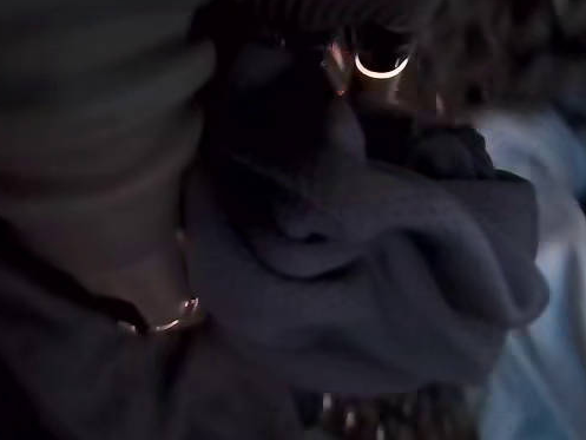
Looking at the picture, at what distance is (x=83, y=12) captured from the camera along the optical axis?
47mm

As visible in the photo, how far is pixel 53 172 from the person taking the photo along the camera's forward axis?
6.0cm

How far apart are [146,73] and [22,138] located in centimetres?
2.1

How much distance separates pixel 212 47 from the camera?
6.4 centimetres

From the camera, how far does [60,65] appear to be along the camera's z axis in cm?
4.9

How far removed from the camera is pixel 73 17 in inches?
1.83

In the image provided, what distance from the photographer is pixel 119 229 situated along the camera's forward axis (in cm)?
6.7

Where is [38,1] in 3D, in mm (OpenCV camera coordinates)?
(-31, -27, 43)

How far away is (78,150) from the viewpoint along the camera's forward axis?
0.057 meters

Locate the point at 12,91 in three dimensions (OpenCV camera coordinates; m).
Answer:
(-0.039, -0.018, 0.049)

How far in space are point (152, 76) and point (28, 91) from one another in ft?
0.058

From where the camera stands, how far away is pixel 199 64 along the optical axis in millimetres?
63

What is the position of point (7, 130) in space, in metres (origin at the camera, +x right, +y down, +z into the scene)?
(-0.043, -0.014, 0.053)

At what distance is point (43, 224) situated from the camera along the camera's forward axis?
6.5 centimetres
